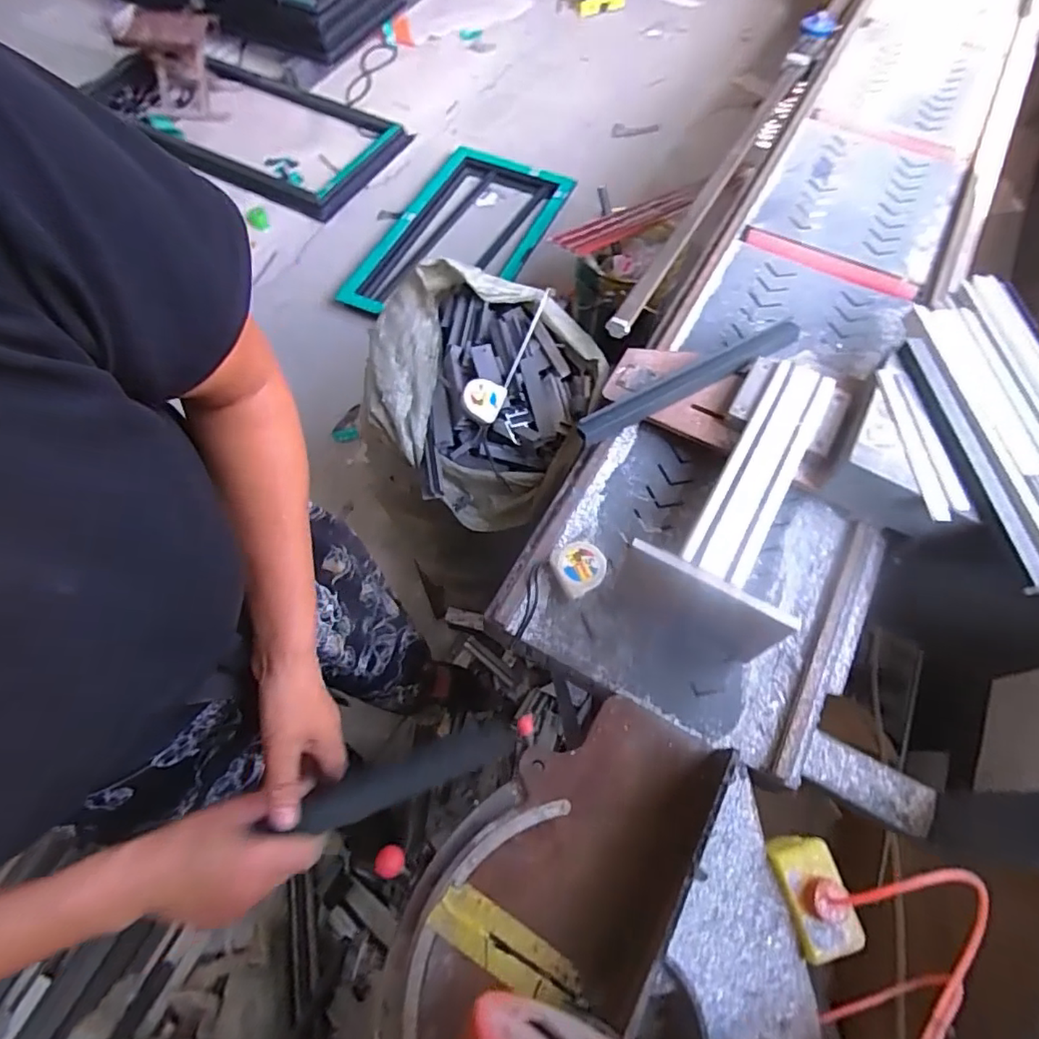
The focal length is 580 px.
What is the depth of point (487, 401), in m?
0.94
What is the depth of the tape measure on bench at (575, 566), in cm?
76.0
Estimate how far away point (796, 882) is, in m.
0.58
